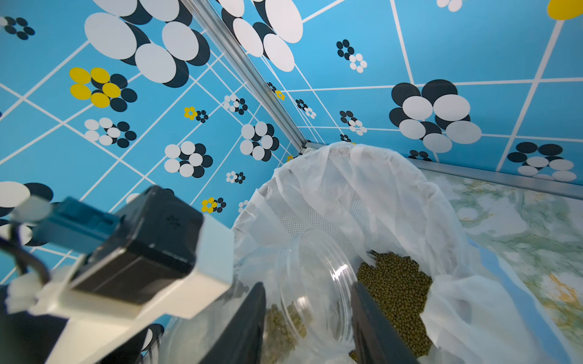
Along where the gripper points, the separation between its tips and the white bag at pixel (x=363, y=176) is 153mm.
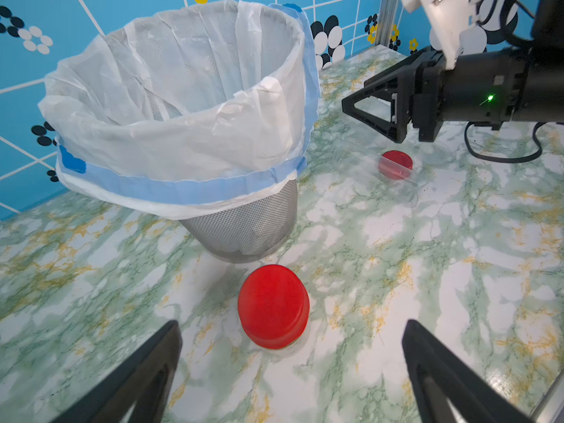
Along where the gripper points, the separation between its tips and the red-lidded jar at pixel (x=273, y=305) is 98mm.
